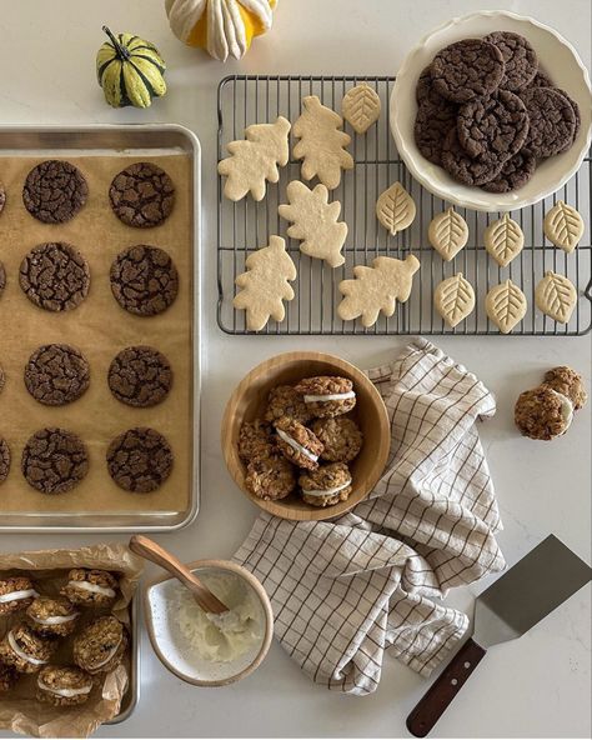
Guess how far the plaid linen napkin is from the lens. 1.24 metres.
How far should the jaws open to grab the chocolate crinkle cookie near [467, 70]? 0.07 metres.
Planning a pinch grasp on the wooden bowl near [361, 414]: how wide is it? 0.17 metres.
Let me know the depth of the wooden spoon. 1.13 metres.
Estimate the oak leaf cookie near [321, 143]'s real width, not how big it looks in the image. 0.06 metres.
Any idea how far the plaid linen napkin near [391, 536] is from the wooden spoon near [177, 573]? 0.24 metres.
